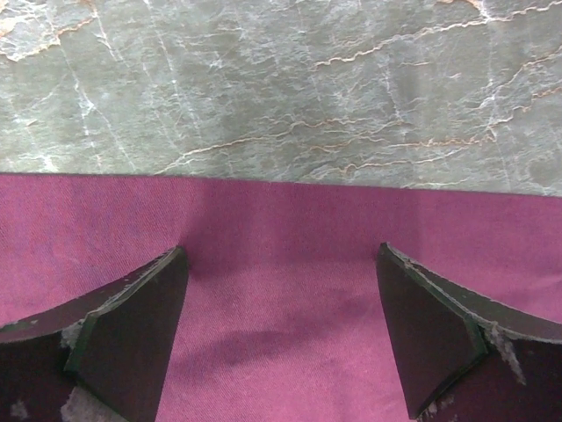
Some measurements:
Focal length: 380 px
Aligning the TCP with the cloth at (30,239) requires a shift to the left.
